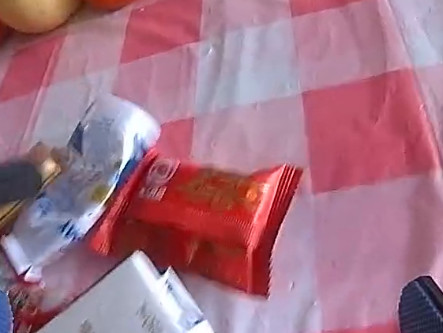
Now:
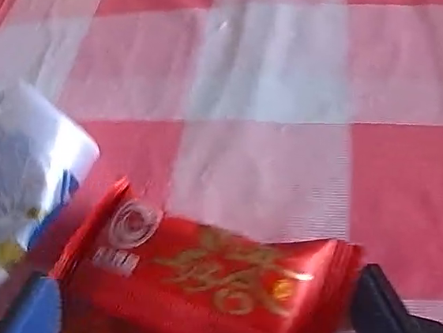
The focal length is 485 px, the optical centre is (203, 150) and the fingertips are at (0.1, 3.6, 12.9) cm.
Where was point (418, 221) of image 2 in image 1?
[354, 138]
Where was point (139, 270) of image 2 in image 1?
[166, 196]
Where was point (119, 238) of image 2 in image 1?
[153, 180]
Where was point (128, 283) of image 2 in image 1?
[160, 204]
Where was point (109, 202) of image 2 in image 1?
[148, 162]
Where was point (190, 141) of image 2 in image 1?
[200, 126]
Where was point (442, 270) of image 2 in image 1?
[374, 164]
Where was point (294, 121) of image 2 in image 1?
[265, 99]
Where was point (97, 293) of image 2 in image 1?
[143, 211]
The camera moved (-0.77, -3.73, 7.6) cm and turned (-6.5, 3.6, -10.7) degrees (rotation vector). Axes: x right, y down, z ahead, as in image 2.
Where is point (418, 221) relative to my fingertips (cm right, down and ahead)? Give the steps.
In image 1: (354, 138)
Lens distortion: noticeable, but triangulation still works here
Corrected for the turn = (354, 138) rotated by (6.5, -3.6, 10.7) degrees = (327, 109)
Parallax in y = 109 - 221 = -112 px
Pixels from centre = 109 - 150 = -41 px
Depth = (focal length * move down - pixels from centre * move ahead) / parallax = (485 * (-3.73) - (-41) * 7.6) / (-112) = (-1809.05 - (-311.6)) / (-112) = -1497.45 / (-112) = 13.4 cm
Right of the camera ~ 6.4 cm
Down from the camera ~ 2.1 cm
From the fingertips = (right, down, depth) - fingertips = (6.4, 2.1, 13.4) - (0.1, 3.6, 12.9) = (6.3, -1.5, 0.5) cm
Between the fingers? no
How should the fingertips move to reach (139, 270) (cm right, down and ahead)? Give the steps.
In image 1: (166, 196)
Lens distortion: small
Corrected for the turn = (166, 196) rotated by (6.5, -3.6, 10.7) degrees = (133, 131)
Parallax in y = 131 - 270 = -139 px
Pixels from centre = 131 - 150 = -19 px
Depth = (focal length * move down - pixels from centre * move ahead) / parallax = (485 * (-3.73) - (-19) * 7.6) / (-139) = (-1809.05 - (-144.4)) / (-139) = -1664.65 / (-139) = 12.0 cm
Right of the camera = (x - centre x) * depth / focal length = (139 - 203) * 12.0 / 485 = -1.6 cm
Down from the camera = (y - centre y) * depth / focal length = (270 - 150) * 12.0 / 485 = 3.0 cm
From the fingertips = (right, down, depth) - fingertips = (-1.6, 3.0, 12.0) - (0.1, 3.6, 12.9) = (-1.7, -0.6, -0.9) cm
Between the fingers? yes
